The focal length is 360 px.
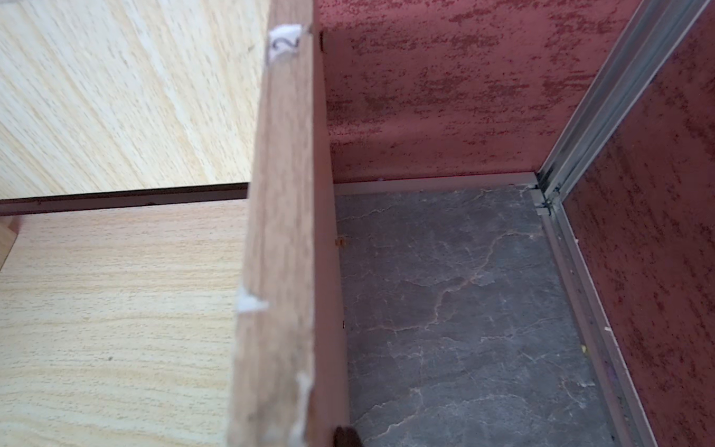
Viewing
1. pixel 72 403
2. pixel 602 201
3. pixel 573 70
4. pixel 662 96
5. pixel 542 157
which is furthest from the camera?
pixel 542 157

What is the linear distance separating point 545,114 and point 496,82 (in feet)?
0.292

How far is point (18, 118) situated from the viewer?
130 mm

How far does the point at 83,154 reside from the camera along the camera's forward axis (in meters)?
0.148

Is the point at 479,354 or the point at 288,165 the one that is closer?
the point at 288,165

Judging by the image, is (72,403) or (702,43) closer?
(72,403)

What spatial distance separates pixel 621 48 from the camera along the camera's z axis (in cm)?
42.4

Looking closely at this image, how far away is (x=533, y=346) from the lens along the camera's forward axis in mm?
417

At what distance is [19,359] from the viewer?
0.490 ft

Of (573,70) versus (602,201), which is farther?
(602,201)

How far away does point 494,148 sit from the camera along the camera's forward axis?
1.749 ft

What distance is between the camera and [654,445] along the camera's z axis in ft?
1.341

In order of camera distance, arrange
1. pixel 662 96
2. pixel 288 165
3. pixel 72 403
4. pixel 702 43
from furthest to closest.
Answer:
pixel 662 96 → pixel 702 43 → pixel 72 403 → pixel 288 165

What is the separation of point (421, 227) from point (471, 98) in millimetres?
157

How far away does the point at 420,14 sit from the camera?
0.380 metres

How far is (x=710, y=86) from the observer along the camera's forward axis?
0.364 metres

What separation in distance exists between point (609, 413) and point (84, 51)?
0.495m

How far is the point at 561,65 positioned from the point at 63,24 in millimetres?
471

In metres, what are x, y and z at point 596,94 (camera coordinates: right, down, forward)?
(0.267, -0.134, 0.461)

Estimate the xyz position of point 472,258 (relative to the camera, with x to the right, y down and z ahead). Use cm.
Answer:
(13.9, 4.2, 47.2)

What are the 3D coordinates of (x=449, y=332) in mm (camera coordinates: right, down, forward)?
(101, 117, 420)

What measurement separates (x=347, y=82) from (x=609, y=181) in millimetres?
335

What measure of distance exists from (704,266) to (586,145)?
18.5 cm
